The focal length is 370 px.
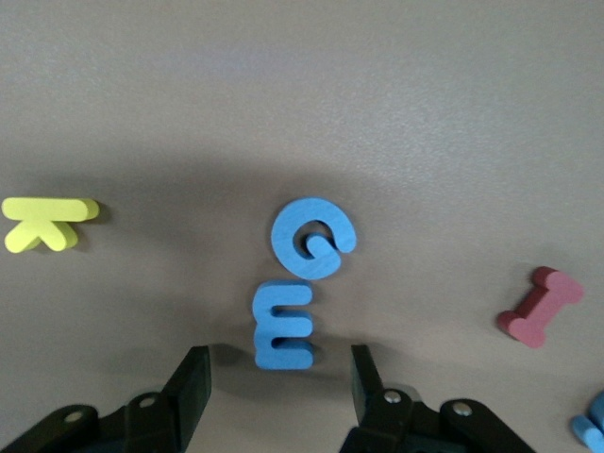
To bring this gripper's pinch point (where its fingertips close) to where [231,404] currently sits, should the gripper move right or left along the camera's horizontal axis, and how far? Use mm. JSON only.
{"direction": "left", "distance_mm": 21}

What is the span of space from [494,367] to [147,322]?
5.92 inches

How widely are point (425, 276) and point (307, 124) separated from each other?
0.08 meters

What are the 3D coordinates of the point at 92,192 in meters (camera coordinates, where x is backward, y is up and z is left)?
(-0.147, 0.014, 0.086)

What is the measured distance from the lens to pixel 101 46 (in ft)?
0.45

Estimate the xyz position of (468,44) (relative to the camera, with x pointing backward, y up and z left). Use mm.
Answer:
(-136, 69, -62)

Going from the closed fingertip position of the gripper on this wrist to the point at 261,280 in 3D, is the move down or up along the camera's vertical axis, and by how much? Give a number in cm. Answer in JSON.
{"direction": "up", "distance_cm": 3.8}

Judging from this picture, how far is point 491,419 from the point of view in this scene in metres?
0.10

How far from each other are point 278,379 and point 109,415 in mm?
69

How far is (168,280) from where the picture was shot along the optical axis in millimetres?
152

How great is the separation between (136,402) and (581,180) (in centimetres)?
18.0

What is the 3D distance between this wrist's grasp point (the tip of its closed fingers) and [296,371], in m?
0.01

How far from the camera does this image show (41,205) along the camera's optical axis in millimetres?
140

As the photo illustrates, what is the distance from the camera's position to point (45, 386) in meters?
0.16

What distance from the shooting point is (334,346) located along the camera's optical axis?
156mm

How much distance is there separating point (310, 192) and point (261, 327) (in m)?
0.06

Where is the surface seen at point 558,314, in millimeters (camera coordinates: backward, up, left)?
(-152, -37, -107)

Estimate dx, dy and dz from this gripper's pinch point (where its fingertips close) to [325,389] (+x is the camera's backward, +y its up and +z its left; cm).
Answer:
(0.5, -1.1, -2.0)

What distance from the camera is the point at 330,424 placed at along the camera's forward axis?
0.16 meters

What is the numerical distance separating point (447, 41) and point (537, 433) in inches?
6.72

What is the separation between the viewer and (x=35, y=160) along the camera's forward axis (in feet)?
0.48

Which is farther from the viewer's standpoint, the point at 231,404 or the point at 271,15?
the point at 231,404

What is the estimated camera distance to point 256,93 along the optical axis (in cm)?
14.0
